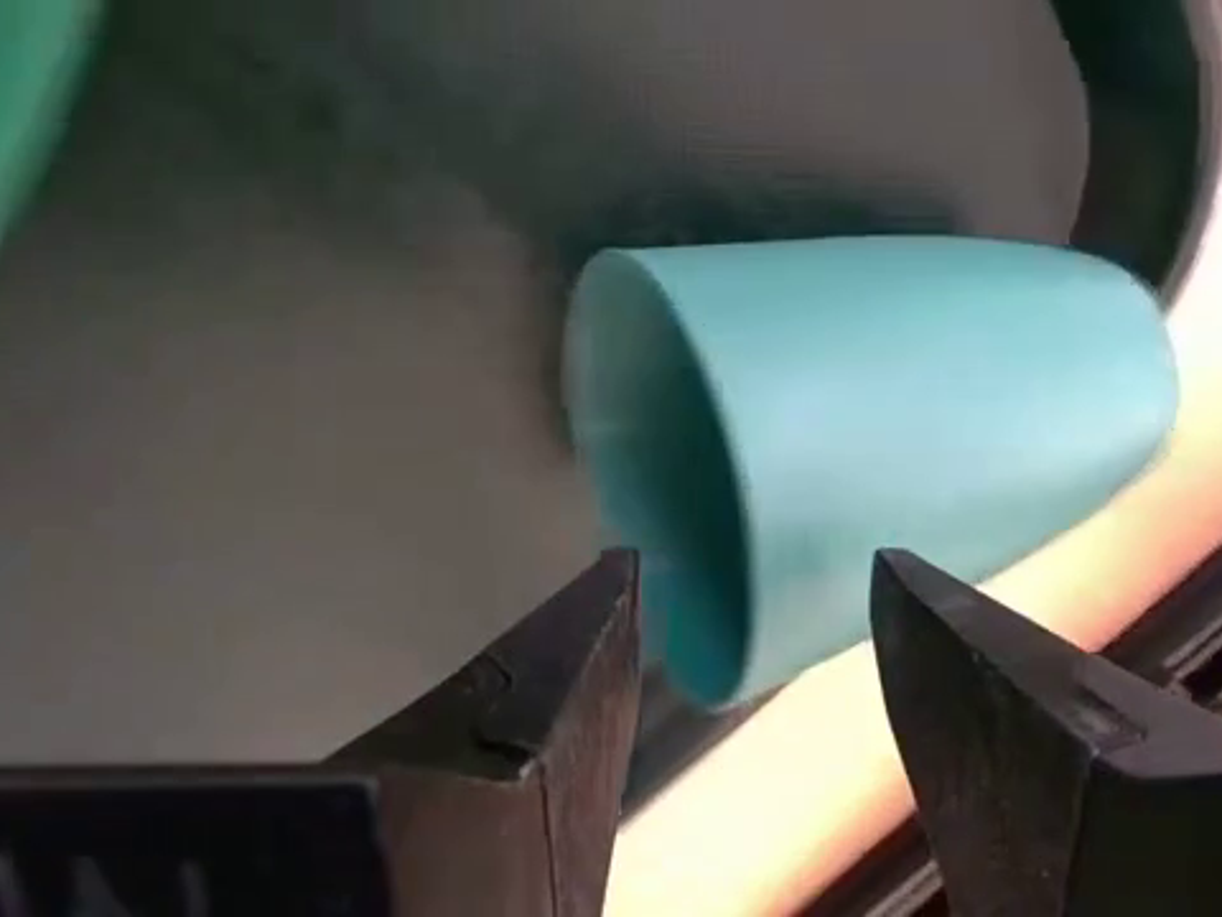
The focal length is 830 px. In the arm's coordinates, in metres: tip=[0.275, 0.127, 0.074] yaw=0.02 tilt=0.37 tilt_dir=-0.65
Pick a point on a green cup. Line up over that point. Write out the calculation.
Green cup: pixel (846, 396)
Going straight down, the gripper lands at: (752, 550)
Gap right in the picture ≈ 0.019 m
Gap up in the picture ≈ 0.016 m
Picture right, in the arm's axes = (cos(yaw), sin(yaw)) = (cos(0.02), sin(0.02)) = (1.000, 0.020)
Picture up, in the arm's axes = (-sin(yaw), cos(yaw)) = (-0.020, 1.000)
Move = gap right × picture right + gap up × picture up = 0.019 × (1.000, 0.020) + 0.016 × (-0.020, 1.000) = (0.019, 0.016) m
Goal = tip + move = (0.275, 0.127) + (0.019, 0.016) = (0.294, 0.143) m
Length of the move = √(0.019² + 0.016²) = 0.025 m
Lined up to begin with (within 0.02 m)? 0.025 ≥ 0.02, so no
